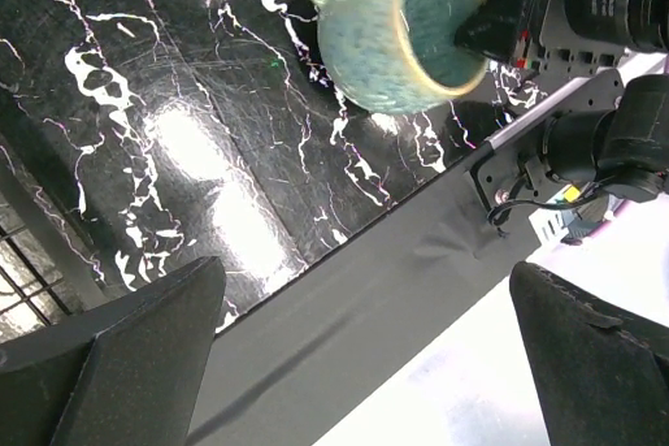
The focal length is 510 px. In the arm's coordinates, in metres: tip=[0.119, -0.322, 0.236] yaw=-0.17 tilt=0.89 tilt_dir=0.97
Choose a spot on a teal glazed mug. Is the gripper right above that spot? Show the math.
Teal glazed mug: at (398, 27)
Going straight down, the gripper lands at: (219, 209)
Gap right in the picture ≈ 0.079 m
Gap up in the picture ≈ 0.109 m
Picture right, in the arm's axes = (cos(yaw), sin(yaw)) = (cos(-0.17), sin(-0.17)) = (0.986, -0.169)
Picture up, in the arm's axes = (-sin(yaw), cos(yaw)) = (0.169, 0.986)
Move = gap right × picture right + gap up × picture up = 0.079 × (0.986, -0.169) + 0.109 × (0.169, 0.986) = (0.096, 0.094) m
Goal = tip + move = (0.119, -0.322) + (0.096, 0.094) = (0.215, -0.228) m
Distance to move = √(0.096² + 0.094²) = 0.134 m
Lined up (within 0.02 m)? 0.134 ≥ 0.02, so no
